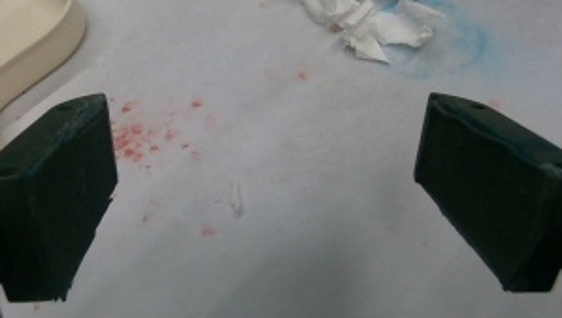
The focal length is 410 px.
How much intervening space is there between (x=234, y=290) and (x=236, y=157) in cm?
4.9

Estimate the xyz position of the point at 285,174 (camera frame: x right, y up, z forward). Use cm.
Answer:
(0.1, -0.5, 14.7)

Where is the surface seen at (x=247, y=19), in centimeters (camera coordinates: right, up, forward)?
(-1.6, 6.8, 19.5)

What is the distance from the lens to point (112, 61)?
0.636ft

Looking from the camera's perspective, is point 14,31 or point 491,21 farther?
point 14,31

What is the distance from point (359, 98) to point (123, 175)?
0.316ft

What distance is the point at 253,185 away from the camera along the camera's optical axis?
14.6 centimetres

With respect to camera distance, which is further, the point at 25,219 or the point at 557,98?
the point at 557,98

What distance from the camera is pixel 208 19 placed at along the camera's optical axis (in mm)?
200

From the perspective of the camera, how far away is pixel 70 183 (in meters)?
0.078

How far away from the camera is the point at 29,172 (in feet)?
0.213

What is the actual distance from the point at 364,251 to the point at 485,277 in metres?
0.033

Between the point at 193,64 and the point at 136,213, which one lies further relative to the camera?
the point at 193,64

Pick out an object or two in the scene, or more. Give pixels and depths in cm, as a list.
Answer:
- blue stain (457, 40): 16.9 cm

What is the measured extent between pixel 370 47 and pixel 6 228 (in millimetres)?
147

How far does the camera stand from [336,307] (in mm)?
121

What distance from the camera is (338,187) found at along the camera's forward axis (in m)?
0.141

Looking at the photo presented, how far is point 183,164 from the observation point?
0.155 meters
